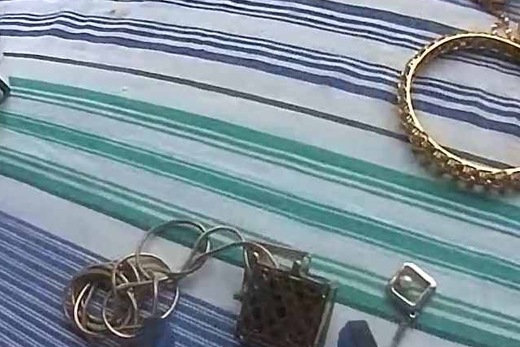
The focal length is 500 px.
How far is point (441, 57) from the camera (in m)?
0.178
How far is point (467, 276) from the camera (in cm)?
14.3
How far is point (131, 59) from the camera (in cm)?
20.9
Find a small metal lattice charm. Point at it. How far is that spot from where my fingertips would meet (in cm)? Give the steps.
Where the fingertips would meet: at (257, 335), depth ≈ 12.9 cm
Small metal lattice charm: at (285, 306), depth ≈ 14.0 cm
Ahead = object depth − fingertip depth = 14.0 − 12.9 = 1.1 cm
Right of the fingertips ≈ 0.8 cm
Down from the fingertips ≈ -0.6 cm
Distance = √(ahead² + right² + down²) = √(1.1² + 0.8² + (-0.6)²) = 1.5 cm
